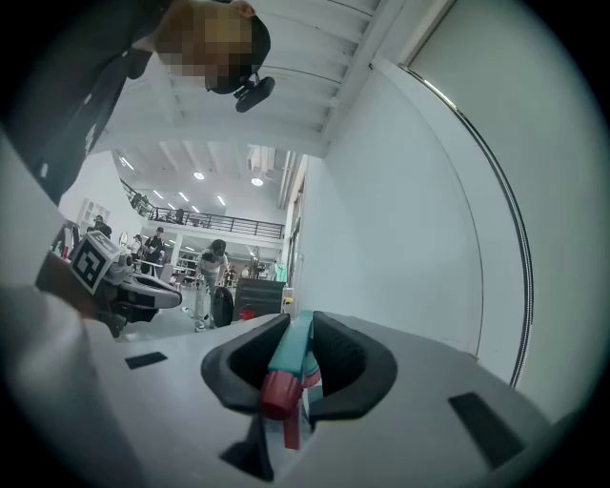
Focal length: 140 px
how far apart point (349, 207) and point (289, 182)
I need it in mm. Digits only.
4918

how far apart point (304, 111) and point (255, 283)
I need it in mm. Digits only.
1968

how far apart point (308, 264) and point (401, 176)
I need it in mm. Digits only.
1479

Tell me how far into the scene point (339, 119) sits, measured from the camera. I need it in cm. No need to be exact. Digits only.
120

